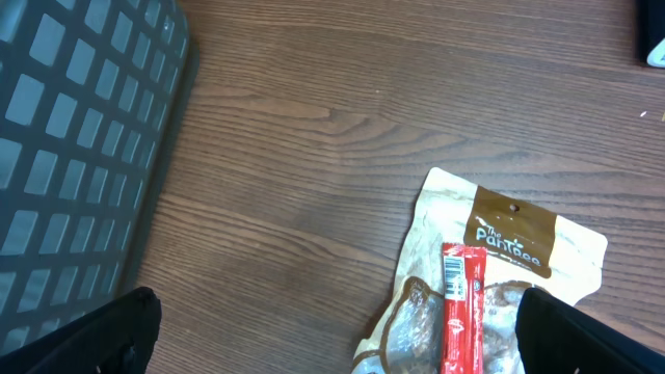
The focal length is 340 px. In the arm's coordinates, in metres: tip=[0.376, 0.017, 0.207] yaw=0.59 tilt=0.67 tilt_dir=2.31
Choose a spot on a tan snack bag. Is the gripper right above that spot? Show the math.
Tan snack bag: at (546, 252)
Where the gripper would land: (361, 274)
Gap right in the image ~ 0.150 m
Gap up in the image ~ 0.019 m
Image right, in the arm's axes = (cos(yaw), sin(yaw)) = (cos(0.59), sin(0.59)) = (0.831, 0.556)
Image up, in the arm's axes = (-sin(yaw), cos(yaw)) = (-0.556, 0.831)
Move = gap right * image right + gap up * image up = 0.150 * (0.831, 0.556) + 0.019 * (-0.556, 0.831) = (0.114, 0.099) m
Target = tip + move = (0.376, 0.017) + (0.114, 0.099) = (0.490, 0.116) m
Distance to move = sqrt(0.114**2 + 0.099**2) = 0.151 m
Lined up (within 0.02 m)? 0.151 >= 0.02, so no
